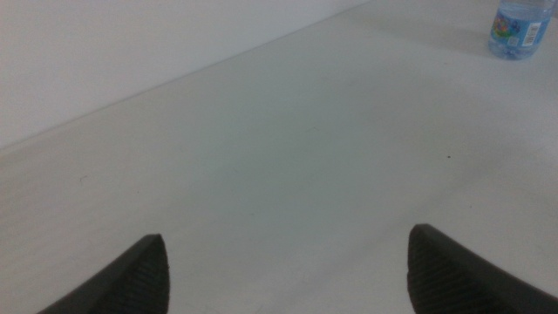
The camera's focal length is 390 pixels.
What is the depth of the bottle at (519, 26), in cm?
49.5
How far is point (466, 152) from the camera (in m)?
0.44
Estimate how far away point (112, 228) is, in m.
0.42
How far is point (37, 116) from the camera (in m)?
0.53
